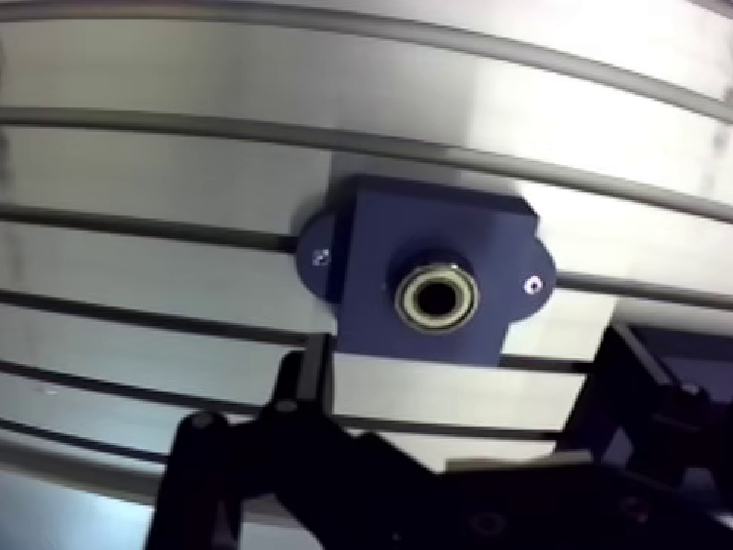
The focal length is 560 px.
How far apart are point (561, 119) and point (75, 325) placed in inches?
10.23

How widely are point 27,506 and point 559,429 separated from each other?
1.190ft

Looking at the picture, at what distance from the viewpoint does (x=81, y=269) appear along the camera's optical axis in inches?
10.03

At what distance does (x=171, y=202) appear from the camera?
0.241 meters

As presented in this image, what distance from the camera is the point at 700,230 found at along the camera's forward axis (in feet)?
0.815

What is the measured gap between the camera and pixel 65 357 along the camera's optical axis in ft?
0.914

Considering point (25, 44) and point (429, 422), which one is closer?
point (25, 44)

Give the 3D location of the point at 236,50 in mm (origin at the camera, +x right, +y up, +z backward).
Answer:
(-53, 92, -212)

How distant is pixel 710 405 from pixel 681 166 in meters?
0.156

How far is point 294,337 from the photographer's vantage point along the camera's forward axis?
0.278 metres

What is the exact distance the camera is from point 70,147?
0.227 m

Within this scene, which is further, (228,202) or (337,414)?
(337,414)

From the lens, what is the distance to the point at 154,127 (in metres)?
0.229

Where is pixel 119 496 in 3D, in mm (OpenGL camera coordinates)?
(-158, -141, -313)

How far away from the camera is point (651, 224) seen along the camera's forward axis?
0.812 ft

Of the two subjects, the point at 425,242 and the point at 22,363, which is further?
the point at 22,363

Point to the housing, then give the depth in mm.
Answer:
(382, 249), 226 mm

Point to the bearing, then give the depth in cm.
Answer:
(406,297), 22.5 cm

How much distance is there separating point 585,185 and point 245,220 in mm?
156
